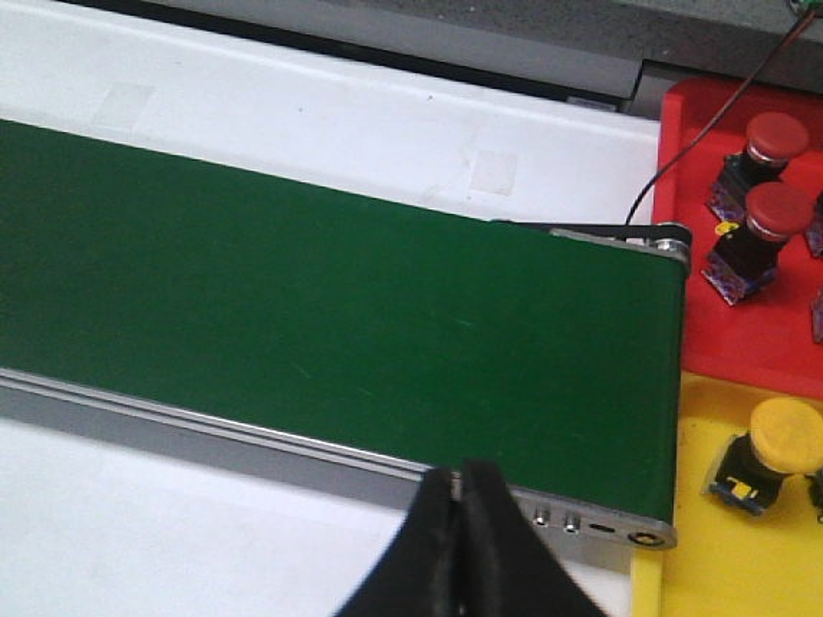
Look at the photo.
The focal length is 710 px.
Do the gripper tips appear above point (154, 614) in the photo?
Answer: yes
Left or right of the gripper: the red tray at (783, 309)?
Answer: right
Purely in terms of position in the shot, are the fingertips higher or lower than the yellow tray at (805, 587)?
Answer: higher
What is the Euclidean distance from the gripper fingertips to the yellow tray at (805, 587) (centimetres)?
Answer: 32.2 centimetres
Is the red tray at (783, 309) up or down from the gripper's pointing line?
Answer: down
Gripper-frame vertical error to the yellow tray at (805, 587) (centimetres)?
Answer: down: 18.2 centimetres
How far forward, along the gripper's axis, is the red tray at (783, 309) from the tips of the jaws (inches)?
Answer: 13.3 inches
